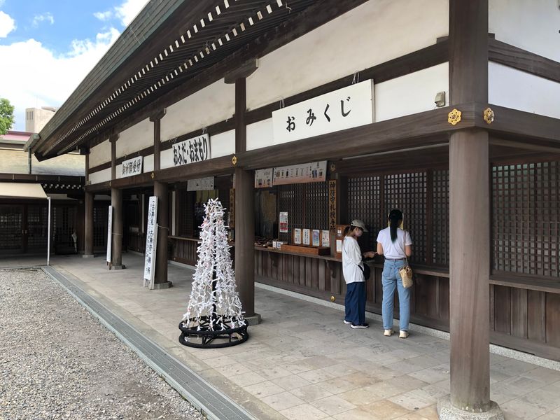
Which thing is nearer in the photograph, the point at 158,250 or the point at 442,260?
the point at 442,260

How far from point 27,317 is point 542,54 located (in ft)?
29.5

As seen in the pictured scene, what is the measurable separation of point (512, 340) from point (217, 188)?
822 cm

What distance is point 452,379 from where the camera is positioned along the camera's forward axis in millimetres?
3529

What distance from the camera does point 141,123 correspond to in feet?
36.3

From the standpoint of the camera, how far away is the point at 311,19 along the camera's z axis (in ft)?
16.9

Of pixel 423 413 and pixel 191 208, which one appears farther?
pixel 191 208

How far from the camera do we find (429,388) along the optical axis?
4.24 metres

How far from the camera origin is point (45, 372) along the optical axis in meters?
4.93

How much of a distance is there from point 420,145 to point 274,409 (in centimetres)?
304

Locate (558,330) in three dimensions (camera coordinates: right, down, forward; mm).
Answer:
(3288, 1423, 4789)

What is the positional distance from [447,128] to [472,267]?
1173mm

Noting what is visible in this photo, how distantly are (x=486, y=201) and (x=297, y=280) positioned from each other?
5994 mm

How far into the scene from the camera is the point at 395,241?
5914 mm

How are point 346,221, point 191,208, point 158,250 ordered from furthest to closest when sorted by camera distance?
point 191,208 → point 158,250 → point 346,221

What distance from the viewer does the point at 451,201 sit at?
3475 mm

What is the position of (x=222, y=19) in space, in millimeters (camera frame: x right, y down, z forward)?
(-707, -2328, 4977)

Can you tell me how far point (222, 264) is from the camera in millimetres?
5820

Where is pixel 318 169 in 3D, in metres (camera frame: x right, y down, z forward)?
(0.72, -0.76, 7.68)

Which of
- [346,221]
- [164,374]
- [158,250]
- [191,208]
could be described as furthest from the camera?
[191,208]

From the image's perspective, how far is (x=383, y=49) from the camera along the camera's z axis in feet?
13.7

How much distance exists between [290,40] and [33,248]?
1759 centimetres
